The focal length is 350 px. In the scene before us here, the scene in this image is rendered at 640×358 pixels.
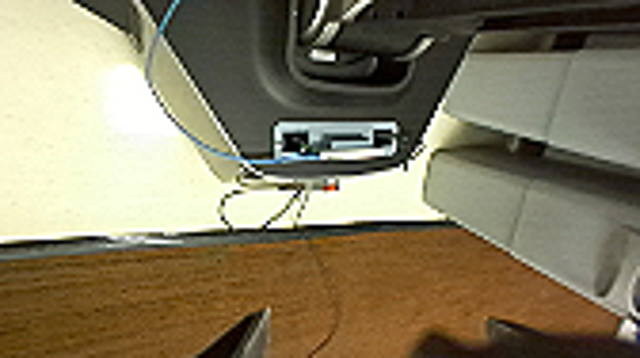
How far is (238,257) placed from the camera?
2.958 ft

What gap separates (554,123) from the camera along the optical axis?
0.831m

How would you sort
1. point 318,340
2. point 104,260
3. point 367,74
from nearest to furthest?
point 367,74 → point 104,260 → point 318,340

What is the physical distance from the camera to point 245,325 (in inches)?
4.61

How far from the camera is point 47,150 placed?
64.3 centimetres

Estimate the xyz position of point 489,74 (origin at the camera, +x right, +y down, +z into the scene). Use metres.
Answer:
(0.472, -0.293, 0.961)

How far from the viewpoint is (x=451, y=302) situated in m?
1.508

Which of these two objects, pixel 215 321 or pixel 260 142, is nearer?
pixel 260 142

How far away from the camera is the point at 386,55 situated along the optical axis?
0.470 m

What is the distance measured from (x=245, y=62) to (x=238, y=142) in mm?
97

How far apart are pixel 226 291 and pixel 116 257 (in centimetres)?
28.5

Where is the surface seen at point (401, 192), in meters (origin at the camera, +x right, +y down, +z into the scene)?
(0.273, 0.044, 1.150)

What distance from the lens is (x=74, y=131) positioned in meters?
0.652

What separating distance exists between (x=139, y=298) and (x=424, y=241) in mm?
931

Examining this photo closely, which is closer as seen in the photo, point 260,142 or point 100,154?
point 260,142

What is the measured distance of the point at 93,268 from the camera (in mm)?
736

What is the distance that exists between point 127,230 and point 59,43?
381mm

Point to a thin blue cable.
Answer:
(180, 127)
